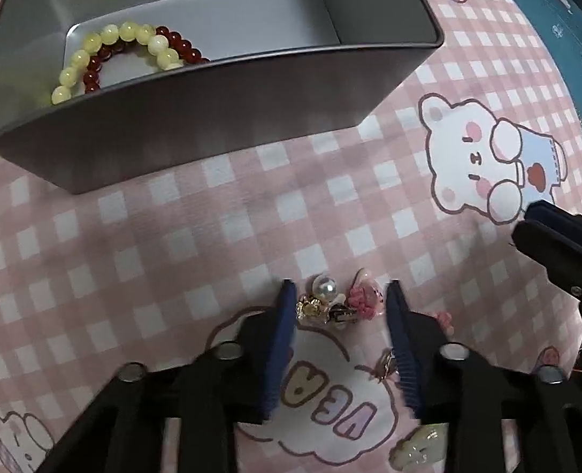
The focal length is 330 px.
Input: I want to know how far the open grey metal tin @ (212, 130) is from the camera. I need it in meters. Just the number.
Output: 0.105
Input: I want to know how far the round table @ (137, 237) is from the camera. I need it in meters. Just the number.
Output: 0.124
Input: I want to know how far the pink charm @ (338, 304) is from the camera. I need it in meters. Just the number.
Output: 0.138
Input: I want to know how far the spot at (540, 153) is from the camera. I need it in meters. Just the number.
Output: 0.170
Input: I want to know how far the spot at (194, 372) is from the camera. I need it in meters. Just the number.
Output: 0.074
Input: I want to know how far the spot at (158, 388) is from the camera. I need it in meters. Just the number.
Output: 0.074
